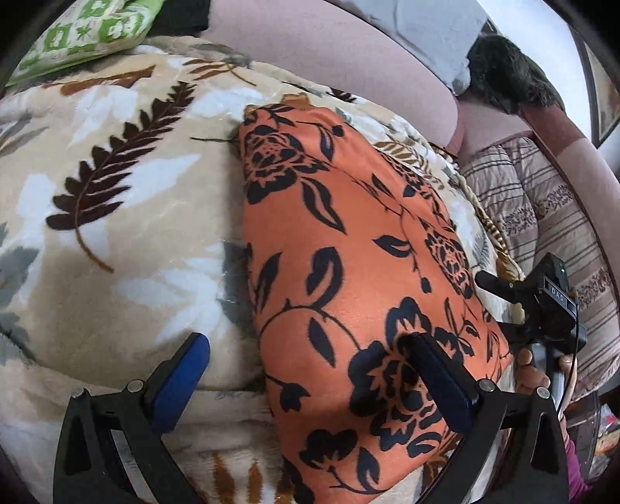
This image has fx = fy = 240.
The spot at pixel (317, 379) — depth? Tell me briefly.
Around 8.4 cm.
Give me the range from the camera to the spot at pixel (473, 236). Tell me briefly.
38.6 cm or so.
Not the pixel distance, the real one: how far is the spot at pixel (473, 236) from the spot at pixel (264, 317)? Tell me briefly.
Best guess: 45.2 cm.
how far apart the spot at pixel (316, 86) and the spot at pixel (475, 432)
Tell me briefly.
Estimated: 46.9 cm.
